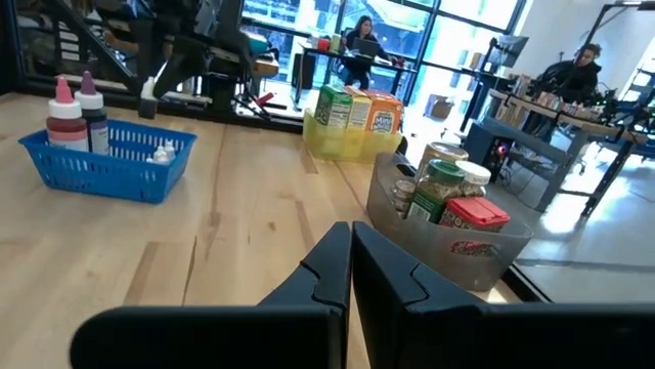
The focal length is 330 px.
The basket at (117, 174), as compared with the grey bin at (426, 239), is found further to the left in the image.
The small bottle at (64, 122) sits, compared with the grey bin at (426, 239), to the left in the photo.
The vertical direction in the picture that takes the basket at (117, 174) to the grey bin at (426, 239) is down.
